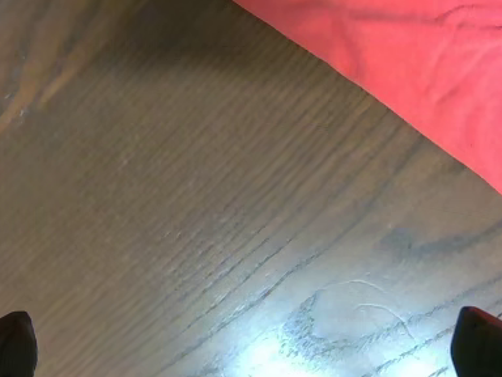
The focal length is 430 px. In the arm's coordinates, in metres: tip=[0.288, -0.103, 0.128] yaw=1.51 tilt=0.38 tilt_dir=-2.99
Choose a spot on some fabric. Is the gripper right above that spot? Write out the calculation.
Fabric: at (498, 45)
Going straight down, the gripper lands at: (263, 238)
Offset right in the image ~ 0.117 m
Offset up in the image ~ 0.099 m
Image right, in the arm's axes = (cos(yaw), sin(yaw)) = (cos(1.51), sin(1.51)) = (0.061, 0.998)
Image up, in the arm's axes = (-sin(yaw), cos(yaw)) = (-0.998, 0.061)
Move = offset right * image right + offset up * image up = 0.117 * (0.061, 0.998) + 0.099 * (-0.998, 0.061) = (-0.092, 0.123) m
Target = tip + move = (0.288, -0.103) + (-0.092, 0.123) = (0.196, 0.020) m
Distance to move = sqrt((-0.092)**2 + 0.123**2) = 0.154 m
Lined up (within 0.02 m)? 0.154 >= 0.02, so no
